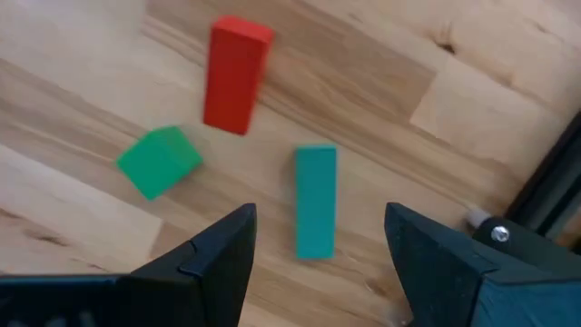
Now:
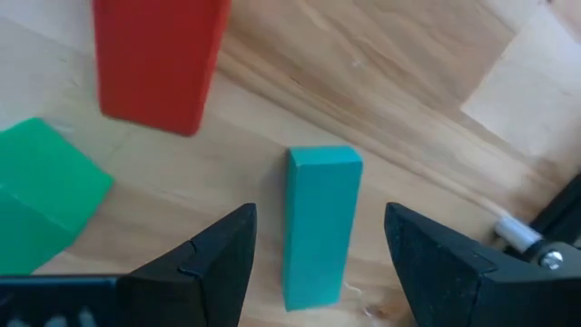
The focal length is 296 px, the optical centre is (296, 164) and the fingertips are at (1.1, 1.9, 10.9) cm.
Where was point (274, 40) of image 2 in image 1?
[290, 86]
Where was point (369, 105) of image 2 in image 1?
[345, 120]
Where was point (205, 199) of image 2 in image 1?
[251, 176]
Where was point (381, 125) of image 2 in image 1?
[353, 131]
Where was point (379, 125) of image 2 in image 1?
[352, 131]
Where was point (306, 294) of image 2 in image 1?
[309, 248]
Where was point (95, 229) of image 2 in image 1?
[188, 189]
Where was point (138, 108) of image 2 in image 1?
[220, 119]
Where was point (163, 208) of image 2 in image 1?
[227, 180]
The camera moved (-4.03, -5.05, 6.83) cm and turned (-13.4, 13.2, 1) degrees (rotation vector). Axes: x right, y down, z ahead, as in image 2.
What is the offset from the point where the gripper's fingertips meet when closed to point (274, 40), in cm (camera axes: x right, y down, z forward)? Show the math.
Same point in image 1: (290, 86)
Lens distortion: small
With the camera's turn undone = (290, 86) rotated by (13.4, -13.2, -1) degrees = (214, 2)
Shift in x = 214 − 274 = -60 px
Pixels from centre = 214 − 296 = -82 px
Depth = (focal length × move right − pixels from centre × move ahead) ÷ shift = (296 × (-4.03) − (-82) × 6.83) ÷ (-60) = (-1192.88 − (-560.06)) ÷ (-60) = -632.82 ÷ (-60) = 10.5 cm
Right of the camera = (x − centre x) × depth ÷ focal length = (274 − 296) × 10.5 ÷ 296 = -0.8 cm
Down from the camera = (y − centre y) × depth ÷ focal length = (40 − 164) × 10.5 ÷ 296 = -4.4 cm
From the fingertips = (right, down, depth) − fingertips = (-0.8, -4.4, 10.5) − (1.1, 1.9, 10.9) = (-1.9, -6.3, -0.4) cm
Would the fingertips close on that exact spot? no
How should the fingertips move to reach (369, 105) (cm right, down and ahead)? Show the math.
Same point in image 1: (345, 120)
Lens distortion: small
With the camera's turn undone = (345, 120) rotated by (13.4, -13.2, -1) degrees = (276, 46)
Shift in x = 276 − 369 = -93 px
Pixels from centre = 276 − 296 = -20 px
Depth = (focal length × move right − pixels from centre × move ahead) ÷ shift = (296 × (-4.03) − (-20) × 6.83) ÷ (-93) = (-1192.88 − (-136.6)) ÷ (-93) = -1056.28 ÷ (-93) = 11.4 cm
Right of the camera = (x − centre x) × depth ÷ focal length = (369 − 296) × 11.4 ÷ 296 = 2.8 cm
Down from the camera = (y − centre y) × depth ÷ focal length = (105 − 164) × 11.4 ÷ 296 = -2.3 cm
From the fingertips = (right, down, depth) − fingertips = (2.8, -2.3, 11.4) − (1.1, 1.9, 10.9) = (1.7, -4.2, 0.5) cm
Would the fingertips close on that exact spot? no
